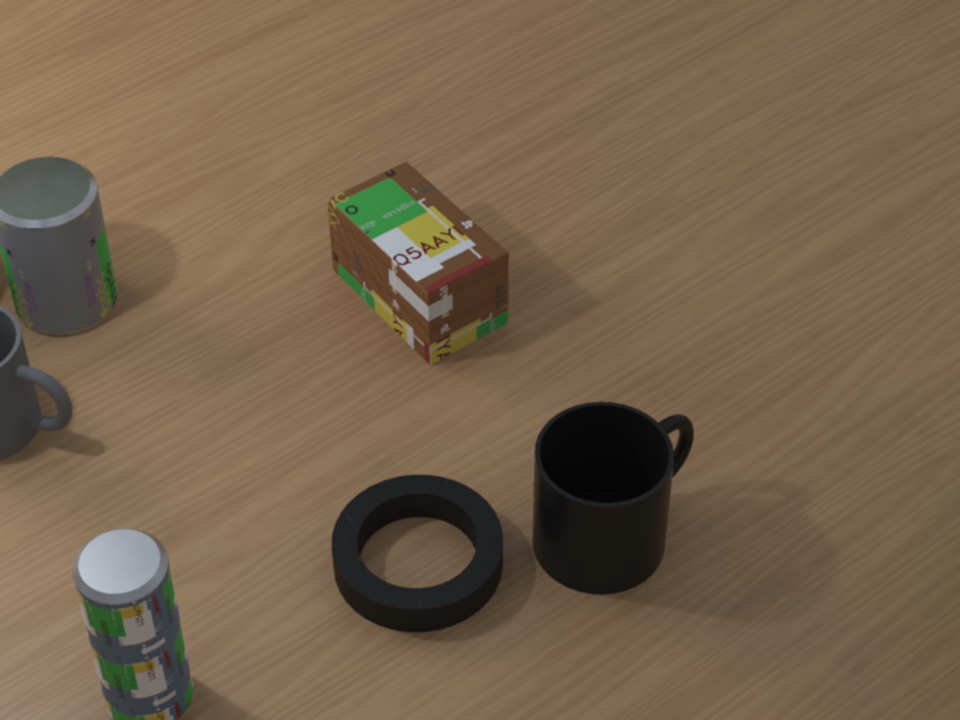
| est. distance the box at (419, 262) to point (695, 300) | 0.7 ft |
| the can at (55, 245) depth estimate | 4.3 ft |
| lens-to-box at (419, 262) distance | 4.4 ft |
